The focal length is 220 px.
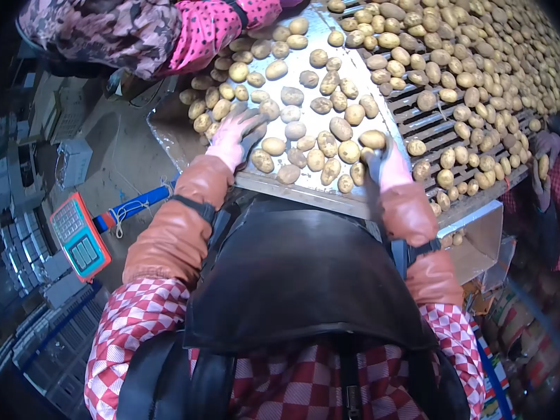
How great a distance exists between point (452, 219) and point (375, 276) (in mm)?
423

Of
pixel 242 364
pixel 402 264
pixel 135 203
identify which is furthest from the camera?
pixel 135 203

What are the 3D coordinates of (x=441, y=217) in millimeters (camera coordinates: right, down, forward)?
(420, 20, 447)

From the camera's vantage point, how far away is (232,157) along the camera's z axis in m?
0.41

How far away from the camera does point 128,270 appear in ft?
0.81

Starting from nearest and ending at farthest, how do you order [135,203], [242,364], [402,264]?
[242,364] → [402,264] → [135,203]

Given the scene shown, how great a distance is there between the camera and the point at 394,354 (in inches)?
4.43

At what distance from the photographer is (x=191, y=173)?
0.36 m

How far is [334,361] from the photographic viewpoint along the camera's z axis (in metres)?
0.12

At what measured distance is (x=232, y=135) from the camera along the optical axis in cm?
40.6

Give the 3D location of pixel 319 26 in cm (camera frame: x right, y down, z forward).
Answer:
(9.3, -45.4, 38.0)

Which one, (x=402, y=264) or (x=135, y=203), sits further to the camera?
(x=135, y=203)

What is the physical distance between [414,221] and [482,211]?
377 mm

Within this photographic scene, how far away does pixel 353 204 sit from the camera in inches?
19.40

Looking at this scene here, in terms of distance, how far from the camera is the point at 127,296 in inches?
7.31

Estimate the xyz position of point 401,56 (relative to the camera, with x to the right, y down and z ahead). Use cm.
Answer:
(28.1, -36.0, 34.4)

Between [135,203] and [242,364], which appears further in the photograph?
[135,203]

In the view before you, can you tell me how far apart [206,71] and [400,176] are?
51.5 cm

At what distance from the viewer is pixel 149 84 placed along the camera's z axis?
47.65 inches

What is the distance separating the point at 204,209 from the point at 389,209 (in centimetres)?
32.5

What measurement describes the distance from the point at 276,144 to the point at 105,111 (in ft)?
6.66

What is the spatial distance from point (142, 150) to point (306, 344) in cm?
175.4
